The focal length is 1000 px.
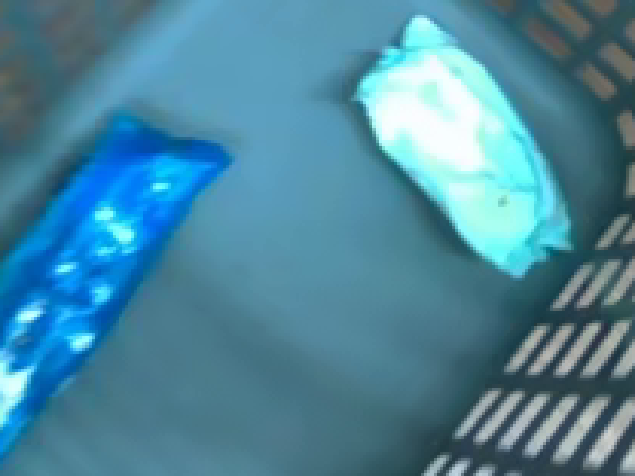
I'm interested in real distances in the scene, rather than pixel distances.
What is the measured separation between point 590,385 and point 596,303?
59mm

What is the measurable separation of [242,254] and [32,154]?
0.106m

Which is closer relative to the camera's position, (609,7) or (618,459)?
(618,459)

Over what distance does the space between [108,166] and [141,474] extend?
133 mm

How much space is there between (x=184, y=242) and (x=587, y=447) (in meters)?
0.205

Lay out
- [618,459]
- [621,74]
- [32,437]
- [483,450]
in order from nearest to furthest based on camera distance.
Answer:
[618,459] < [483,450] < [32,437] < [621,74]

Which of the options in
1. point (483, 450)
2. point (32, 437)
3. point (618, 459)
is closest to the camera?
point (618, 459)

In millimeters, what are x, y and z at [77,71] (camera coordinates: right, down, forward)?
(-107, -75, 436)

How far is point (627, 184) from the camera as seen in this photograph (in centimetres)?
48.1

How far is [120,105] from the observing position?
46.3cm

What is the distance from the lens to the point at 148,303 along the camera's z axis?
1.482 ft

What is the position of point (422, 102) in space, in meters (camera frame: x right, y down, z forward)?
(0.048, -0.063, 0.457)

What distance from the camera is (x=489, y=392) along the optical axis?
1.465 feet

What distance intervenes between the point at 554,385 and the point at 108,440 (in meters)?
0.189

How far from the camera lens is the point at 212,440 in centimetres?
44.4

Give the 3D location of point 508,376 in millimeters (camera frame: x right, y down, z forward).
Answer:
(83, 59, 444)

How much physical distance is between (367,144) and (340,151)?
14 mm

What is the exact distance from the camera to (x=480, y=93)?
0.457 metres

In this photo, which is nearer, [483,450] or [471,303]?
[483,450]

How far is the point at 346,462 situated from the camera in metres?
0.450

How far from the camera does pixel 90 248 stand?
0.418m

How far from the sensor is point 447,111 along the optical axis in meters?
0.453
